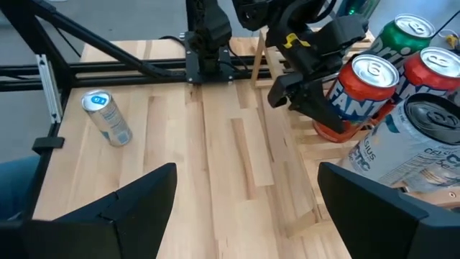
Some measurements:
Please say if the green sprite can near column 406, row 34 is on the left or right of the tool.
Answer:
right
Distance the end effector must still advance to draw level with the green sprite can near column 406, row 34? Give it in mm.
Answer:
approximately 248 mm
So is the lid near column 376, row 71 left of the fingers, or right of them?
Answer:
right
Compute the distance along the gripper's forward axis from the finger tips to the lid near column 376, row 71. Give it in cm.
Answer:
approximately 18.0 cm
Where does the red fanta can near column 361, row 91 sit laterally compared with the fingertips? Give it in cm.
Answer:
14.2 cm right
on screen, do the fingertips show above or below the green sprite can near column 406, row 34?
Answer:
below
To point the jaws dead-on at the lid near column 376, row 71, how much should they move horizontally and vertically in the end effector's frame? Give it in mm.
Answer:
161 mm right, 26 mm up
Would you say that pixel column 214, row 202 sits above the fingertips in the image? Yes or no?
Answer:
no
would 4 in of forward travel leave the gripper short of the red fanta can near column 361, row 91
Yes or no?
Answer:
yes
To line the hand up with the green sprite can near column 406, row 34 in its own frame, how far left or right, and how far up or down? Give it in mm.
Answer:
235 mm right, 68 mm up
